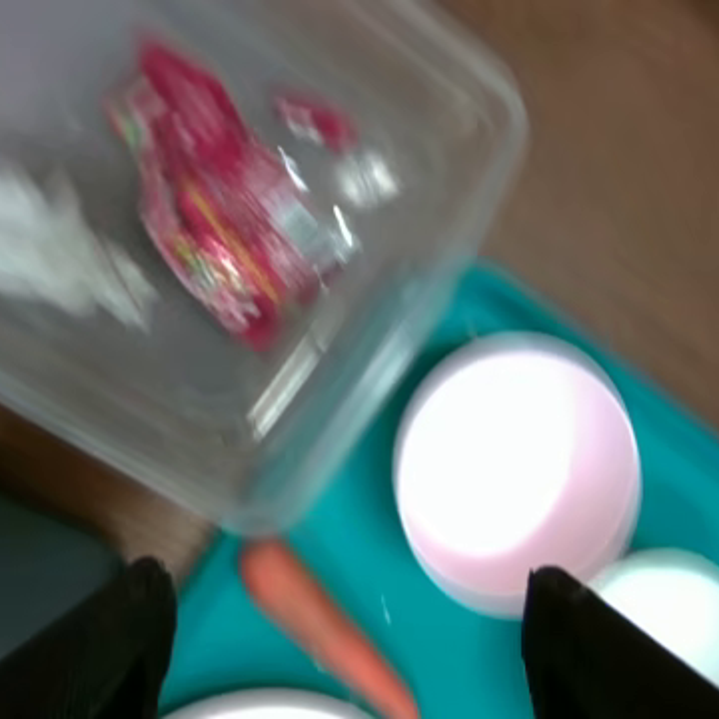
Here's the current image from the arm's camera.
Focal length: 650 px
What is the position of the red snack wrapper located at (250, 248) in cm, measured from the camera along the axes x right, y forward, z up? [-4.5, 28.7, 5.0]
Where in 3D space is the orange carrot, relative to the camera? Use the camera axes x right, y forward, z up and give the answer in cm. [-3.0, 29.1, -10.3]
